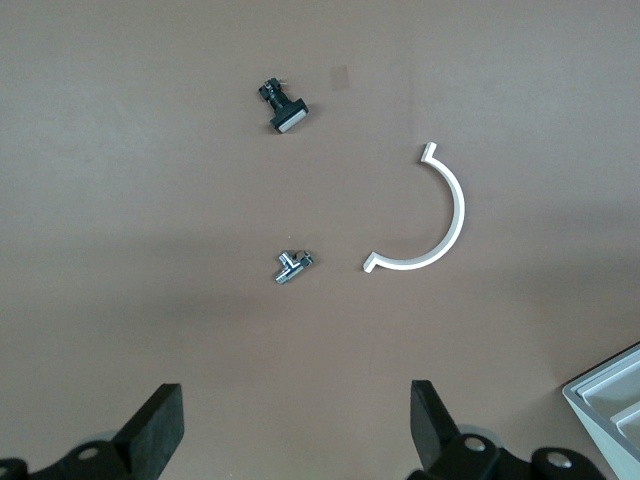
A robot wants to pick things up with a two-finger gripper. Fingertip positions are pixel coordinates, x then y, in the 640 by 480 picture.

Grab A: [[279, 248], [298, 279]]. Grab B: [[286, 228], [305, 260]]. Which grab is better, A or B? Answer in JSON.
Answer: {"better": "A", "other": "finger_hits_object"}

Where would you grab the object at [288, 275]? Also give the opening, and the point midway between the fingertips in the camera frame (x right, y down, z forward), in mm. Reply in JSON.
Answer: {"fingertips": [[278, 247], [302, 279]], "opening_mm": 57, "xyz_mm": [-47, 27, 554]}

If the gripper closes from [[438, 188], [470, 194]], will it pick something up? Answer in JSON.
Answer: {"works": false, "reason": "off_balance"}

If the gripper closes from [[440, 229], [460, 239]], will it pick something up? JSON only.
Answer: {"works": true}

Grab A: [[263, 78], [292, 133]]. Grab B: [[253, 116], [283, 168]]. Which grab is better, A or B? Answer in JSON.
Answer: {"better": "A", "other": "misses"}

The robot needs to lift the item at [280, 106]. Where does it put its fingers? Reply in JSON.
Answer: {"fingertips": [[256, 125], [309, 85]]}

